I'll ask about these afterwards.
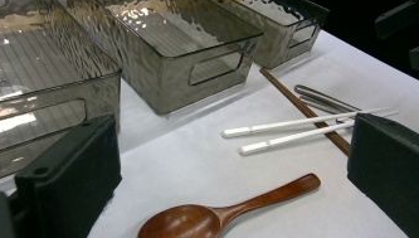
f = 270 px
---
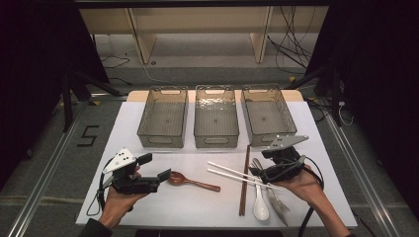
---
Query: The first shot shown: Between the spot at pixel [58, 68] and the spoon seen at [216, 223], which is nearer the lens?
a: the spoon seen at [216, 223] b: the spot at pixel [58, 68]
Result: a
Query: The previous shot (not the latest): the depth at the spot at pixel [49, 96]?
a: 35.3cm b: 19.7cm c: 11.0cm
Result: b
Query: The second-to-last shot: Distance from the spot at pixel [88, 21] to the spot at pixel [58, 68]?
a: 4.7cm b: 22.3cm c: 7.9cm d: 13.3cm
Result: c
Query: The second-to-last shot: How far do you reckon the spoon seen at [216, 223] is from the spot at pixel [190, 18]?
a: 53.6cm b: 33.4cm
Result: b
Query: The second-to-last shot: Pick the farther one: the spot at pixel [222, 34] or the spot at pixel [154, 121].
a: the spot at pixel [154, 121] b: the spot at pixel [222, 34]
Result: b
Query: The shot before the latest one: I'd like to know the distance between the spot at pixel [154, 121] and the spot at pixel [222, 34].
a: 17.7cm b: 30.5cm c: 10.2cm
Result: a
